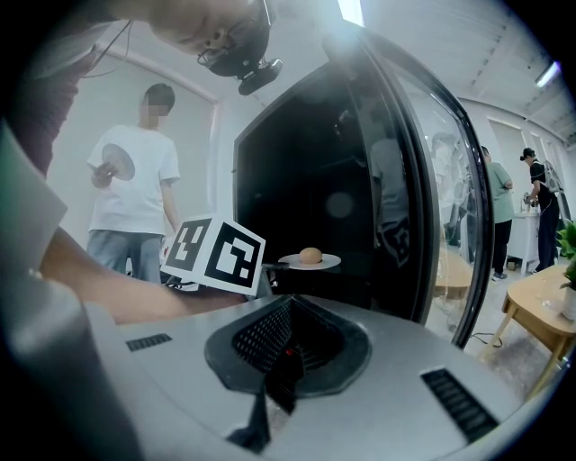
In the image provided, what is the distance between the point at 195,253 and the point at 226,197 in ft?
5.101

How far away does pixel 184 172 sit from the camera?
1.118m

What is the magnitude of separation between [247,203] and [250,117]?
2263 mm

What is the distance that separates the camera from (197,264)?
89 mm

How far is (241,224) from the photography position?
1.137 feet

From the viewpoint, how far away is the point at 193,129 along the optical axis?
113.8cm

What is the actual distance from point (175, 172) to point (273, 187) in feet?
2.040

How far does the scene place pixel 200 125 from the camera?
1.207m

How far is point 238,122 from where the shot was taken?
158.2 centimetres

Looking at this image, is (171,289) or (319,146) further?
(319,146)

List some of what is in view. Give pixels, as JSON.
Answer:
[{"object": "wooden table", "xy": [539, 302]}, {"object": "plate", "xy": [329, 262]}]

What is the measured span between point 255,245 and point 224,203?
4.908ft

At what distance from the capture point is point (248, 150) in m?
0.338

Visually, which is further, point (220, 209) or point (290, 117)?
point (220, 209)

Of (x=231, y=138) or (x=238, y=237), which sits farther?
(x=231, y=138)

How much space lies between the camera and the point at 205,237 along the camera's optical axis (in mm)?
102

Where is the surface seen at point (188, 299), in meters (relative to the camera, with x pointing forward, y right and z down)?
(0.103, -0.099, 0.070)

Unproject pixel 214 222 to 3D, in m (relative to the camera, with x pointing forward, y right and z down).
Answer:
(0.109, -0.067, -0.003)
